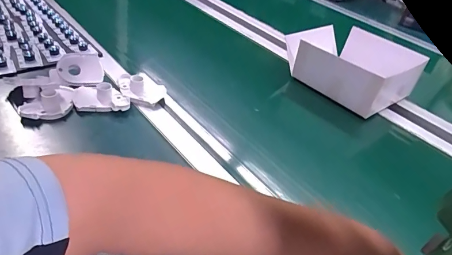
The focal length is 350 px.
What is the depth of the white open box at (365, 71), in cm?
78.9
